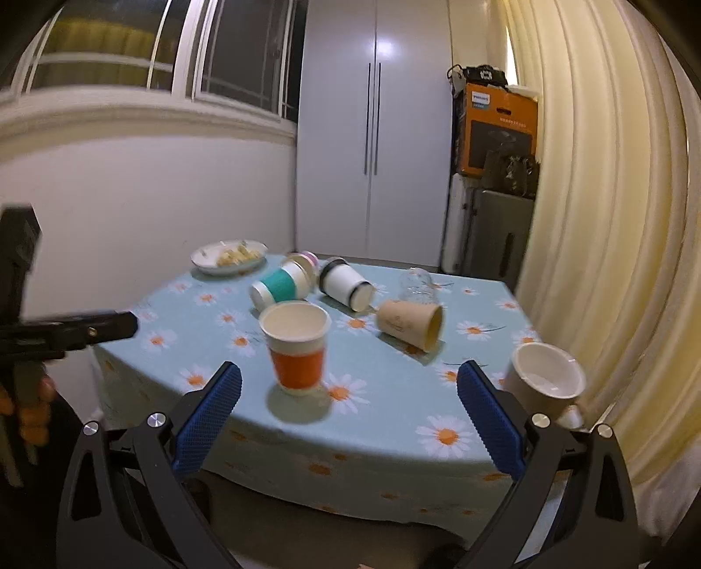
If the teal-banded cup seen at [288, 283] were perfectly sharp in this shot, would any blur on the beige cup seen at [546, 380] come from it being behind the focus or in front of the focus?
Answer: in front of the focus
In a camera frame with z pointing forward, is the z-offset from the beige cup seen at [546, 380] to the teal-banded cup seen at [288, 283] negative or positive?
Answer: positive
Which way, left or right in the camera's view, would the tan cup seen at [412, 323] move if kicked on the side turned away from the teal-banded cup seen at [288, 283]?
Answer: left
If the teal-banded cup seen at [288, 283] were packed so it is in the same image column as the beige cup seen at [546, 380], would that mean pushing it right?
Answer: yes
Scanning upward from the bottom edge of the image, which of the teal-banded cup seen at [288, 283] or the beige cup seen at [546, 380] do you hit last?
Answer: the teal-banded cup
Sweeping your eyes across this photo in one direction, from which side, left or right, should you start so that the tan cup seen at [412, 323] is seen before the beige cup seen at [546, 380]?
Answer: left
